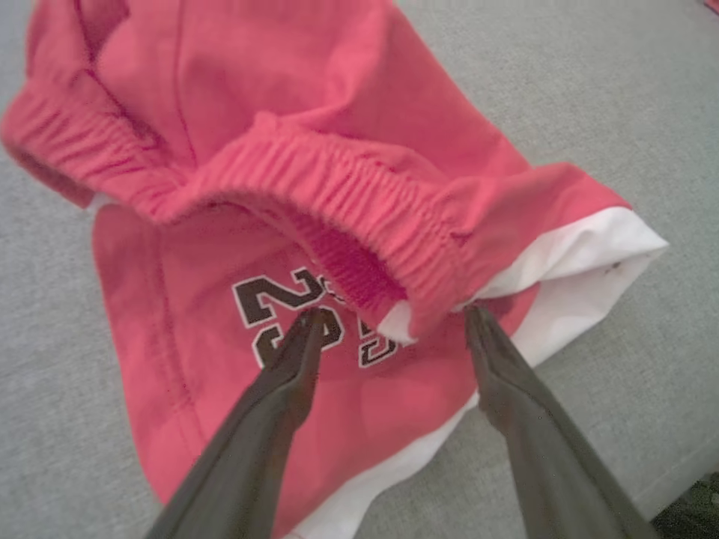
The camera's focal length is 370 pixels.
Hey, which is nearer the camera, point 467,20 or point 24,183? point 24,183
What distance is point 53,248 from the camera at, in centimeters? 14.4 centimeters
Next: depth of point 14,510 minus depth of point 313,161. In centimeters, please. 3.0 centimeters
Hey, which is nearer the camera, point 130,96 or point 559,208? point 130,96
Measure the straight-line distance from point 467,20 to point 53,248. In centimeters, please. 25.2 centimeters
